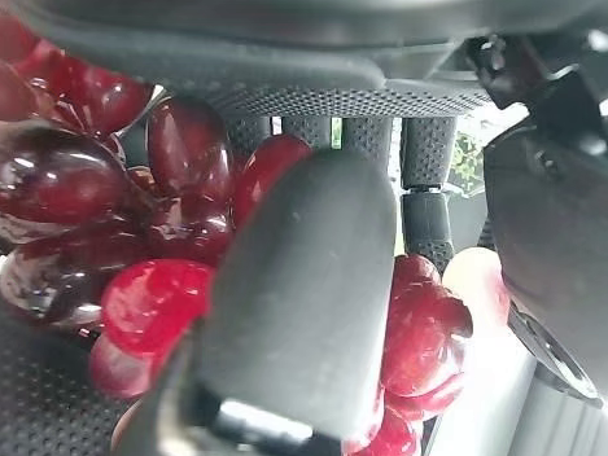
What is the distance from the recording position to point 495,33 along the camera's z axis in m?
0.052

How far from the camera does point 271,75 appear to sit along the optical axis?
0.062 metres

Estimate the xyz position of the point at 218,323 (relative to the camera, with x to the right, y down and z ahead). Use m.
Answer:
(-0.011, 0.013, 0.054)

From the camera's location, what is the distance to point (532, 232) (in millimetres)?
66

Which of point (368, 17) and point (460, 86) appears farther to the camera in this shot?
point (460, 86)

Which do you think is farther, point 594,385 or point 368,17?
point 594,385

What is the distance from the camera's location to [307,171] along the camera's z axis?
0.067m

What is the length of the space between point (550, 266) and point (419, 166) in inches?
3.05

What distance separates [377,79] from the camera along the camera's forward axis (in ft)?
0.212

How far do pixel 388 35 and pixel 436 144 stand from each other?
8.2cm

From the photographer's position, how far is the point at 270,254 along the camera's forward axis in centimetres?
5.9

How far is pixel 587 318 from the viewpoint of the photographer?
6.3 cm

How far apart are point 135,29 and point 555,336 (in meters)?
0.086

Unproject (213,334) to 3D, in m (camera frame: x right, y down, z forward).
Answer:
(-0.012, 0.014, 0.053)

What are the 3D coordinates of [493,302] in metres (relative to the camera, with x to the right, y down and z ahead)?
(0.044, 0.017, 0.088)

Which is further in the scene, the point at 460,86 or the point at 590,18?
the point at 460,86

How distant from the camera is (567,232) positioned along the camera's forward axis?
2.32 inches

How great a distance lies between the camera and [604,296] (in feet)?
0.189

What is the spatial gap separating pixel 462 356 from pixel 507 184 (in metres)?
0.039
